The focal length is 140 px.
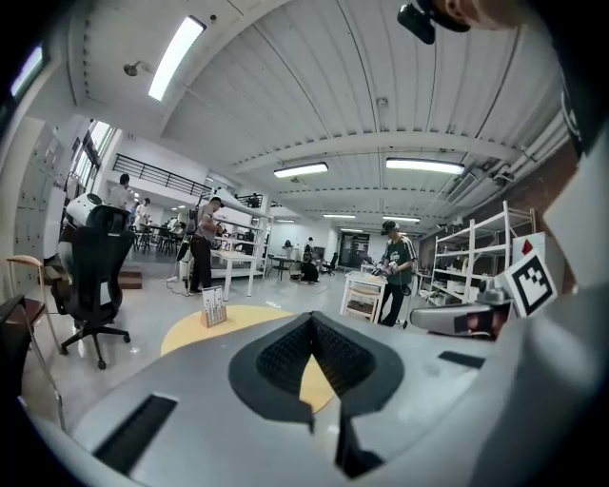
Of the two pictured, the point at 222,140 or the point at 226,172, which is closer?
the point at 222,140

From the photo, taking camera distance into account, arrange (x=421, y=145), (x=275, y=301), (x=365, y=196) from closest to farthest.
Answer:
(x=421, y=145)
(x=275, y=301)
(x=365, y=196)

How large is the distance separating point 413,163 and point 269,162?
259.6cm

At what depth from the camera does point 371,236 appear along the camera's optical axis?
499.3cm

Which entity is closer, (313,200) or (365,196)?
(365,196)

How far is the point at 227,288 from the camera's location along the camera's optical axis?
2.119 meters

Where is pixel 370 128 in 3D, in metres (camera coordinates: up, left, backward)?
(1.671, -0.930, -1.678)

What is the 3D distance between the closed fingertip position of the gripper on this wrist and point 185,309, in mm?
2367

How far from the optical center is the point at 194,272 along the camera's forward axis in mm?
2055

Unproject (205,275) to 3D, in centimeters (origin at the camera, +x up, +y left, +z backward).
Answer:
(-53.0, 164.7, -201.0)

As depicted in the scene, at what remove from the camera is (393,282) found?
1.872 metres

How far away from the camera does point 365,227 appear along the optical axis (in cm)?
495.7

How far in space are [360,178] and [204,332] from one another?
12.052ft

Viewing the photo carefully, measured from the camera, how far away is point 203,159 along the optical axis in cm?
265.4

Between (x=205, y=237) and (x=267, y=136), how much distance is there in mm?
2027

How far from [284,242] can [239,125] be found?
406.3cm

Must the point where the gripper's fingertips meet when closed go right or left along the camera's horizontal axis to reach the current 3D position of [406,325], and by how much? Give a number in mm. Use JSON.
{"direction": "right", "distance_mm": 1708}

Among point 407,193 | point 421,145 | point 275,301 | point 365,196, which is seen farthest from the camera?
point 365,196

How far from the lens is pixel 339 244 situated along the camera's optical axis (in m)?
5.277

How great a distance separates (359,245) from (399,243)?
3.240m

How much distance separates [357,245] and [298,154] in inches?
149.04

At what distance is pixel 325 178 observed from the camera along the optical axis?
135.09 inches

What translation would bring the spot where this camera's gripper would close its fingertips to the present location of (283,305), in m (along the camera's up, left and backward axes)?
(-1.087, 0.440, -2.337)

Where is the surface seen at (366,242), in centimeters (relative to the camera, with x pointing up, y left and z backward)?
(2.2, -216.5, -498.6)

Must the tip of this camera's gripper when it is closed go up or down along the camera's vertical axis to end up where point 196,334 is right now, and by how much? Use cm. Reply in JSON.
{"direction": "down", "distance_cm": 25.9}

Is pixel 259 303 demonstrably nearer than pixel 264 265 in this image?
Yes

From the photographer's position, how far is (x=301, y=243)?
5162 mm
